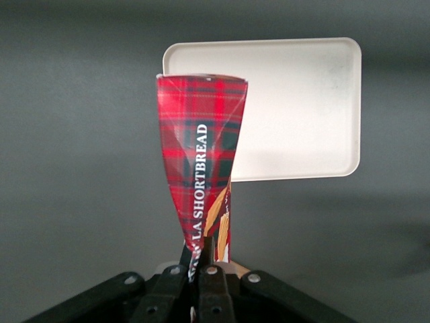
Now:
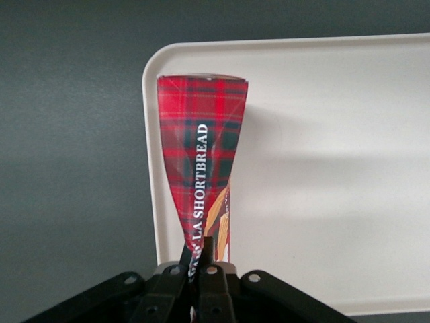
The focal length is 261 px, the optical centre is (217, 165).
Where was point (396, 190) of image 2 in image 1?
[288, 116]
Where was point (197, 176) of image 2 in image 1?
moved
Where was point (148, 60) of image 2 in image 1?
[164, 51]
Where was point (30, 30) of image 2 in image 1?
[110, 37]
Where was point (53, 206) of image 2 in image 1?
[116, 123]
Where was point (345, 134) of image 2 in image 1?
[261, 87]
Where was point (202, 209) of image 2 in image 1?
moved
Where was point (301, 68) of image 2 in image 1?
[238, 55]
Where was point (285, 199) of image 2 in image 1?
hidden
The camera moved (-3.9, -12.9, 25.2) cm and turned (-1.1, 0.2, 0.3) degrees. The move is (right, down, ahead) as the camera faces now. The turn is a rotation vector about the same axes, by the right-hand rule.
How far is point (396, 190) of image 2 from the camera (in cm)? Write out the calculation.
Same point in image 1: (288, 116)
Lens distortion: small
Without the rotation = (288, 116) rotated by (1.1, -0.2, -0.3) degrees = (287, 110)
Parallax in x = 287 - 396 = -109 px
Pixels from centre = 287 - 217 = 70 px
Depth = (focal length · move right - pixels from centre · move ahead) / parallax = (261 · (-3.9) - 70 · 25.2) / (-109) = (-1017.9 - 1764) / (-109) = -2781.9 / (-109) = 25.5 cm
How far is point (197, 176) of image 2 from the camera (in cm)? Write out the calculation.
Same point in image 1: it moved, so can't triangulate
Estimated depth ≈ 11.2 cm
